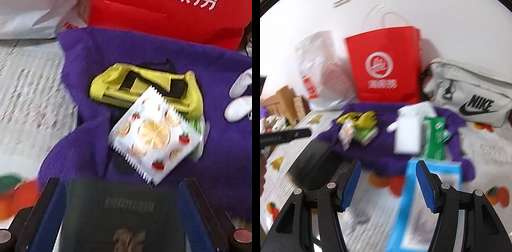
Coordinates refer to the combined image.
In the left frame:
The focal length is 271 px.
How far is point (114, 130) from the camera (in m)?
0.24
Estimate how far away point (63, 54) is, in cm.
32.2
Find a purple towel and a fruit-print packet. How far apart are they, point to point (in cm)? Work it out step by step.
Purple towel: at (171, 171), depth ~ 24.8 cm
Fruit-print packet: at (155, 138), depth ~ 23.2 cm
Offset in the image plane ~ 3.7 cm
Depth offset = 24.8 - 23.2 = 1.6 cm
Straight-line distance = sqrt(offset in the image plane**2 + depth offset**2) = sqrt(3.7**2 + 1.6**2) = 4.0 cm
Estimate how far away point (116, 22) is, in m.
0.36
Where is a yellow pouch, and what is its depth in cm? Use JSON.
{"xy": [149, 87], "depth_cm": 23.7}
